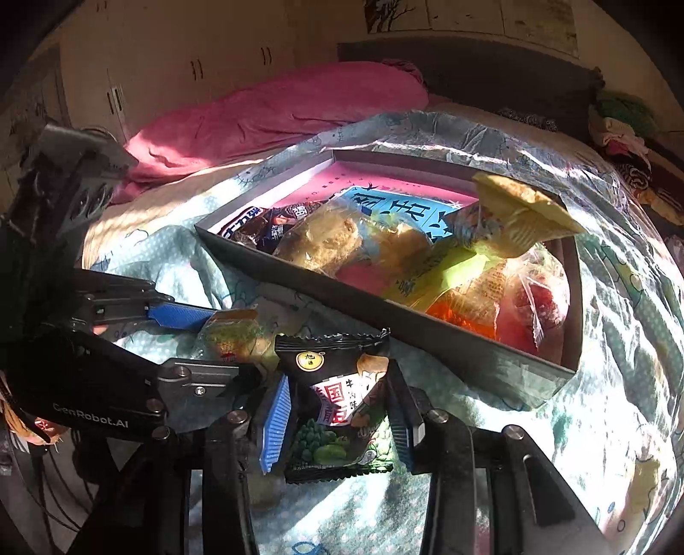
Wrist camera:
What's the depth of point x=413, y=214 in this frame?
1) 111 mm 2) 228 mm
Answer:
2)
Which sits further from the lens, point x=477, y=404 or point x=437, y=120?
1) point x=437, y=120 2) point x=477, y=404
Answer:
1)
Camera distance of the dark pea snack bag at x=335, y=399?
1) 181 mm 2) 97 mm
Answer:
2)
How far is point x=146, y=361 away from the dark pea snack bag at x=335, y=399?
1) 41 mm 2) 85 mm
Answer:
2)
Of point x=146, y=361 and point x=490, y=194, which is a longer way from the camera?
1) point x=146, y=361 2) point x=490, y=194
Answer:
1)
